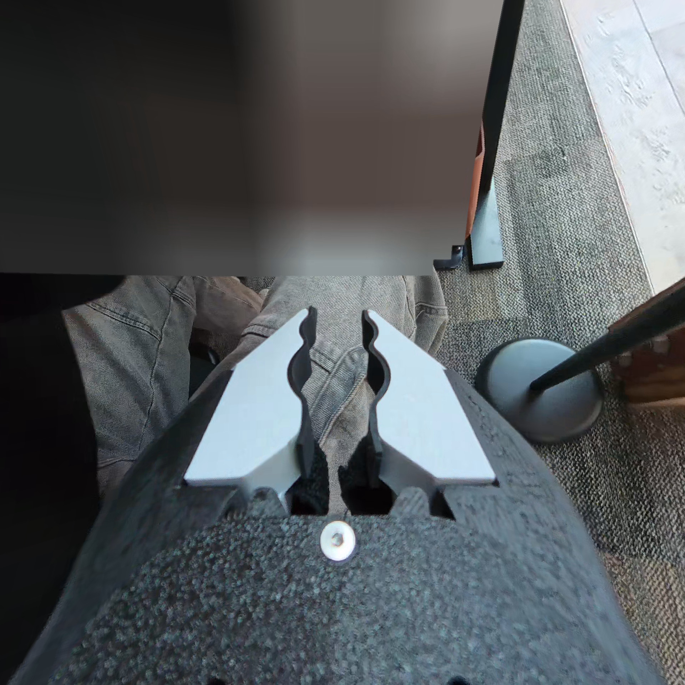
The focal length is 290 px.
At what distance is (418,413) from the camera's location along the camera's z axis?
0.259 feet

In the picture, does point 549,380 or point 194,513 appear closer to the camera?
point 194,513

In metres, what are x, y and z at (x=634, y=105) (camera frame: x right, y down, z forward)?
(0.796, -0.648, 0.784)

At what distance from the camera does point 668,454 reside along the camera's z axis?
559 mm

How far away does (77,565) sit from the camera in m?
0.051

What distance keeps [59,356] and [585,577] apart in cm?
25.9

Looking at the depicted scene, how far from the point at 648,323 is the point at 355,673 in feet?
1.213

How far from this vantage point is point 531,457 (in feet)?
0.221

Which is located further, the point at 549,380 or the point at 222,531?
the point at 549,380

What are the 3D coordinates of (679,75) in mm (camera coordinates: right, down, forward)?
(897, -711, 766)

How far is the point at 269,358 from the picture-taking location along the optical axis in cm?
10.0

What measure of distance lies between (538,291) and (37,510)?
90.2 centimetres

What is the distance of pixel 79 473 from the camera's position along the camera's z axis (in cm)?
18.1

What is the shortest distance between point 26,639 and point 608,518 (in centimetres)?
82.1

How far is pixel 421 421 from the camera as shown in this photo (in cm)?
7.6

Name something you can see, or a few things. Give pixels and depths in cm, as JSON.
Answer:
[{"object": "black table leg", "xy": [489, 207], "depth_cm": 81.1}]

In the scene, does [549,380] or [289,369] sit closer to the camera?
[289,369]

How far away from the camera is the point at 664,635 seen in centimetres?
49.6
